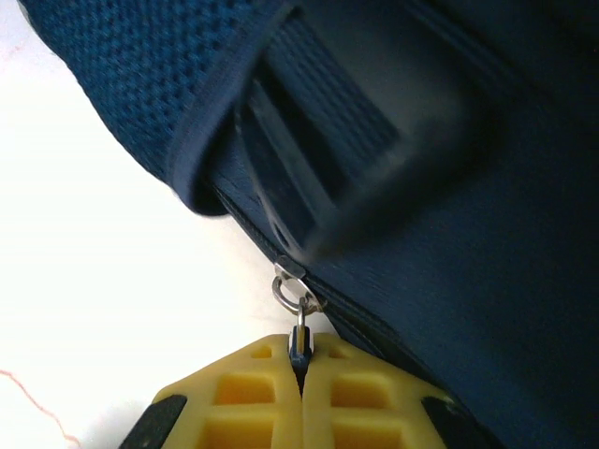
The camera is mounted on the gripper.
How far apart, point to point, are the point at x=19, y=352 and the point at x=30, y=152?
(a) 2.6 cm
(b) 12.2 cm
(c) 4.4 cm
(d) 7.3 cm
d
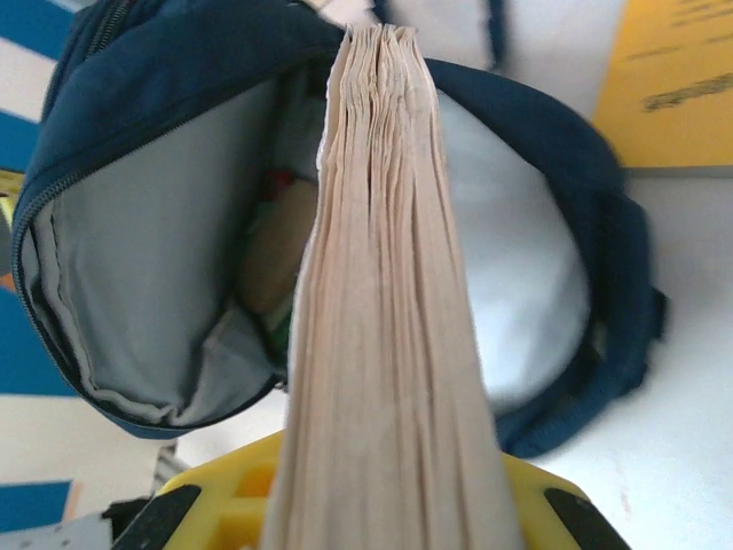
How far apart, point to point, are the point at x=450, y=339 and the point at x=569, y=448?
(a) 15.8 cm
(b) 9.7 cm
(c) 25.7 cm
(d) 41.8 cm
c
